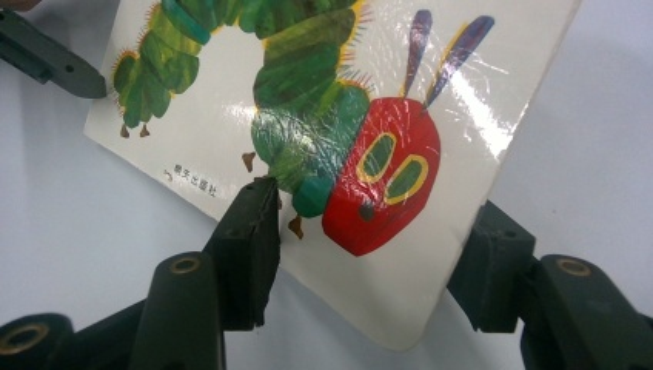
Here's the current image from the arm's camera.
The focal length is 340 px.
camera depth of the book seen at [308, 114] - 0.093m
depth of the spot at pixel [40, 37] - 0.134m
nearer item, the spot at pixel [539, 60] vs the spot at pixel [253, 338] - the spot at pixel [539, 60]
